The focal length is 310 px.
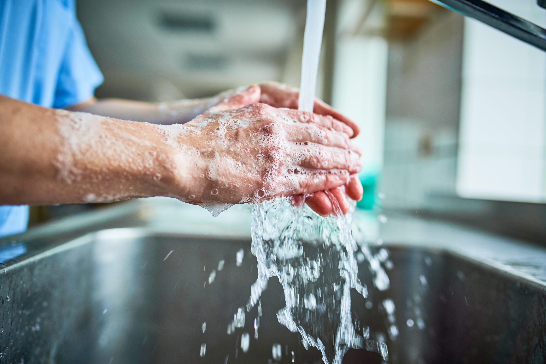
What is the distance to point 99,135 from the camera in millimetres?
254

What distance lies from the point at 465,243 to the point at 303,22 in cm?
247

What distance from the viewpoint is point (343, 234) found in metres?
0.44

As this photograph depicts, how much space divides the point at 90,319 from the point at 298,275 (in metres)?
0.33

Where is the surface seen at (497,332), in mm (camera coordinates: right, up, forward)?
(268, -179, 376)

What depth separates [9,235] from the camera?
1.66 ft

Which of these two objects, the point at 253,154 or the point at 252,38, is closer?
the point at 253,154

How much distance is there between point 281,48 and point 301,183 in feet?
10.8

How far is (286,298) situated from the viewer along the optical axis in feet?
1.66

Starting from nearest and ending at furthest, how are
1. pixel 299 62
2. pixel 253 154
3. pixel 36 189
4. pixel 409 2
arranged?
pixel 36 189
pixel 253 154
pixel 409 2
pixel 299 62

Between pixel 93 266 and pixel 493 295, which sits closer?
pixel 493 295

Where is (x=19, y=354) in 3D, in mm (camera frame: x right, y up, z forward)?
(-280, -190, 348)

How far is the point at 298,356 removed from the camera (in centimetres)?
50

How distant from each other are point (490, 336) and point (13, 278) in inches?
22.3

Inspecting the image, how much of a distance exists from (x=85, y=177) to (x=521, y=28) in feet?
1.33

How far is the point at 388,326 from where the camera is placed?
51 centimetres

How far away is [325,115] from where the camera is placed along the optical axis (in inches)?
18.3

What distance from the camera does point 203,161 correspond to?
29cm

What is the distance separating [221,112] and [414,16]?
1.10m

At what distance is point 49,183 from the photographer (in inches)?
9.5

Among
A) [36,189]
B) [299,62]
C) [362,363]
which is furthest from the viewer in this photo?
[299,62]

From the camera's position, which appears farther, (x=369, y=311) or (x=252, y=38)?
(x=252, y=38)

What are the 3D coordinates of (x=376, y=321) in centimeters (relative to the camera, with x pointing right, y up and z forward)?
(17, -23, 51)
